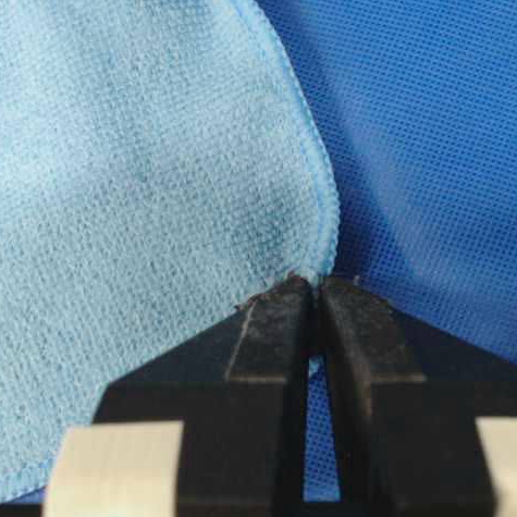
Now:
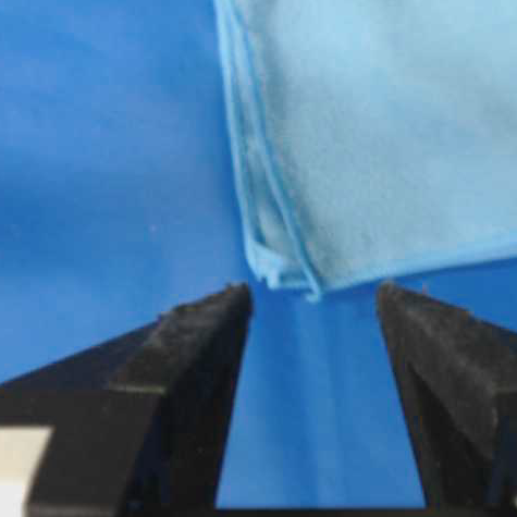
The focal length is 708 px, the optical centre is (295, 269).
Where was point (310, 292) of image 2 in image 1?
out of view
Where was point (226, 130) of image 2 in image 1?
out of view
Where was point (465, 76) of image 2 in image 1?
out of view
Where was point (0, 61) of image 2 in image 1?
out of view
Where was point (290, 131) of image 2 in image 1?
out of view
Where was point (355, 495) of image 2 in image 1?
out of view
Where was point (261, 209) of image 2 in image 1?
out of view
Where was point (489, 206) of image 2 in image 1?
out of view
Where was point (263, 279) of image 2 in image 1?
out of view
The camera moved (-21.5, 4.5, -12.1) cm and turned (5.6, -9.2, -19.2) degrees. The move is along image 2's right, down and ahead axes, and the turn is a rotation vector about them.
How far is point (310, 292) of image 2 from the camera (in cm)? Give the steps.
In image 1: out of view, so can't triangulate
Estimated depth ~ 29.0 cm
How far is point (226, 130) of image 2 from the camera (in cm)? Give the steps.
In image 1: out of view, so can't triangulate
Estimated depth ~ 30.5 cm
